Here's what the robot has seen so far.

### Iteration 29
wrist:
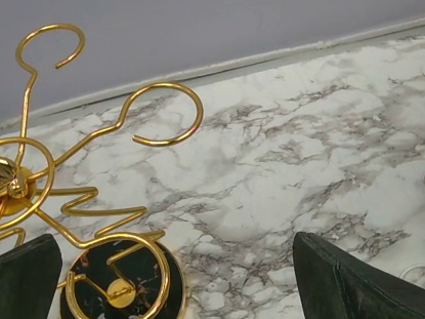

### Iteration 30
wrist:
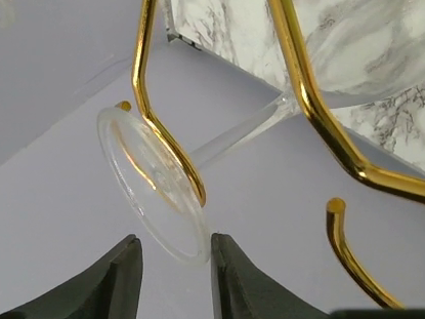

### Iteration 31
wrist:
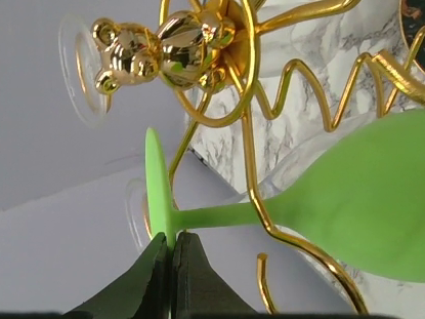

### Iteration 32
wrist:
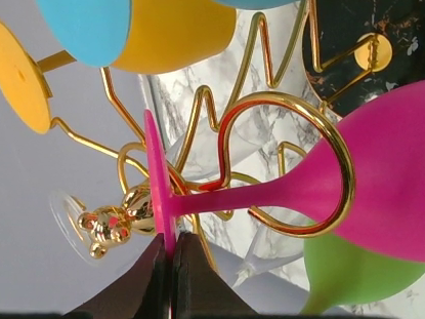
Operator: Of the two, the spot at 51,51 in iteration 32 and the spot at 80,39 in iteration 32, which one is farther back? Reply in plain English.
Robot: The spot at 51,51 in iteration 32 is deeper.
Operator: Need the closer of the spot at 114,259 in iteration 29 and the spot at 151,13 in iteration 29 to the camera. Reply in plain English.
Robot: Should be the spot at 114,259 in iteration 29.
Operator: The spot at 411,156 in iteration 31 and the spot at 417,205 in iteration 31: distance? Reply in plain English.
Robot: Around 0.02 metres, point to point.
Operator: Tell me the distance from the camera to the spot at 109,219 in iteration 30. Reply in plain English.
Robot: I'd estimate 0.50 metres.
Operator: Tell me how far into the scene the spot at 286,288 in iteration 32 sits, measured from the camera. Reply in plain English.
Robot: Estimated at 0.69 metres.
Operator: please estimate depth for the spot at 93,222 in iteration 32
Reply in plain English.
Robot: Its depth is about 0.19 metres.
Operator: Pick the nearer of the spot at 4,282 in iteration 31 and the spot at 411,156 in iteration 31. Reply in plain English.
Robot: The spot at 411,156 in iteration 31 is the nearer one.
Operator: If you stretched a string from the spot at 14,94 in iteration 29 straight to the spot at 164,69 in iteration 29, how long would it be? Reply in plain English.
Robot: approx 0.25 metres
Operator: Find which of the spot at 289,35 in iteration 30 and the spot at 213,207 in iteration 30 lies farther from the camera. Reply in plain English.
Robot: I'd go with the spot at 213,207 in iteration 30.
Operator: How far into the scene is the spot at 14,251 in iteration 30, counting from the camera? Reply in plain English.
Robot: It's roughly 0.48 metres from the lens.
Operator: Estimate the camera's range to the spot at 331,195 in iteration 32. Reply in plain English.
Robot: It's 0.15 metres away.
